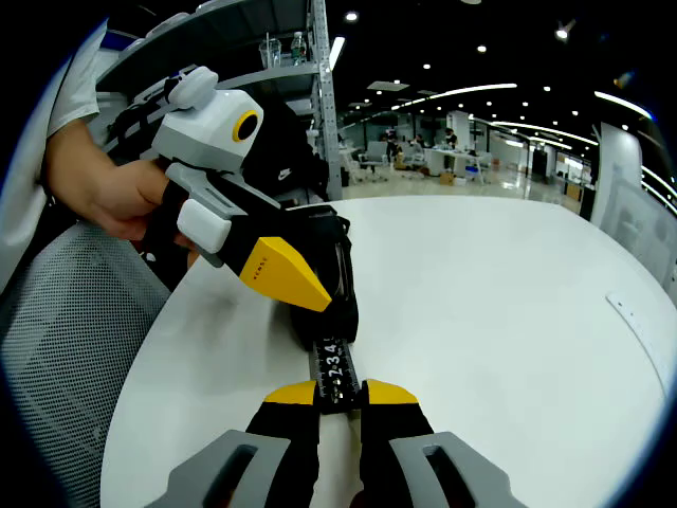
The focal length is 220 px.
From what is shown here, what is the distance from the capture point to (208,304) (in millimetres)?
221

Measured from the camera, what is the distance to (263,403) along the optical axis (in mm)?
75

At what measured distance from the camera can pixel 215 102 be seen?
96 millimetres

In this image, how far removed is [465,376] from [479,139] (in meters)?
6.201

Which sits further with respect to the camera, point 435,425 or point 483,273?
point 483,273

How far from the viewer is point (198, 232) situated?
9.8cm

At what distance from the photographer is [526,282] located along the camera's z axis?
200 millimetres

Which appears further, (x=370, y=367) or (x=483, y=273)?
(x=483, y=273)

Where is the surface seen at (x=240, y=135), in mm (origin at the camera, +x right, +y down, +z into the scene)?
(-72, -94, 128)

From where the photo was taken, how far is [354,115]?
4.726m

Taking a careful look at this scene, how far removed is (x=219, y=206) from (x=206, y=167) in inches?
2.00

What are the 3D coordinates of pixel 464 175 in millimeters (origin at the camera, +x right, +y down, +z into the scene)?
(2595, -1953, 3902)

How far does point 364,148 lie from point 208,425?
5662 millimetres

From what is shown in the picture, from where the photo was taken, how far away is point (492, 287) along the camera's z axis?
20.4 centimetres

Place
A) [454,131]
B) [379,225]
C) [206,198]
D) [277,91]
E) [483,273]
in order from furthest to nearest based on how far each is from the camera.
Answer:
[454,131] → [277,91] → [379,225] → [483,273] → [206,198]

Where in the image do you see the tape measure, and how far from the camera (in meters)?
(334, 373), 0.118 meters

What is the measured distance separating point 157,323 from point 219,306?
8.8 centimetres

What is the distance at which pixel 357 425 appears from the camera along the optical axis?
0.111 meters
